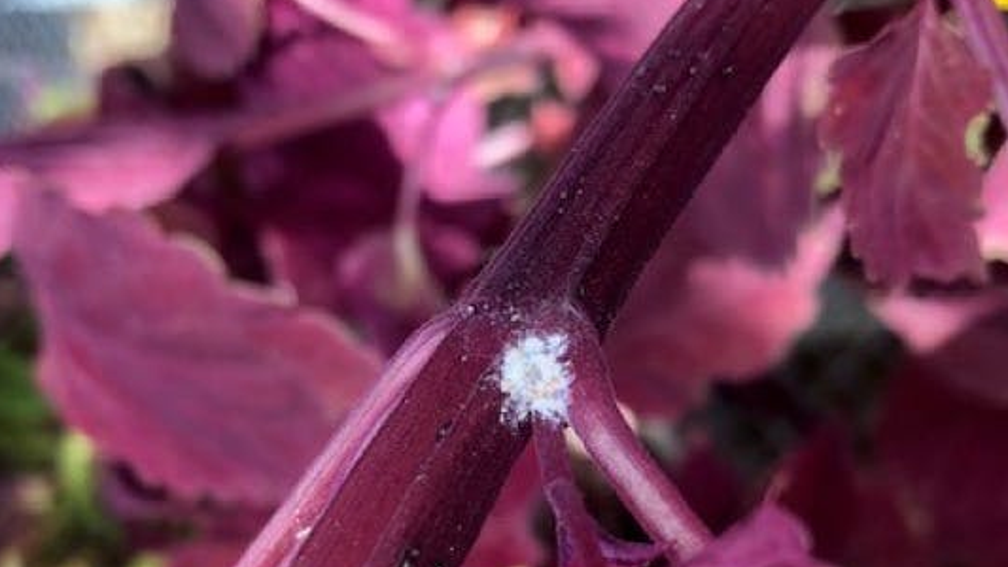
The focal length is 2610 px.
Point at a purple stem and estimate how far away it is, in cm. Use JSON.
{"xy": [628, 454], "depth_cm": 23.7}
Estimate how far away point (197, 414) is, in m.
0.352
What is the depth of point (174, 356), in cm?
35.1
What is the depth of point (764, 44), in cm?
26.2
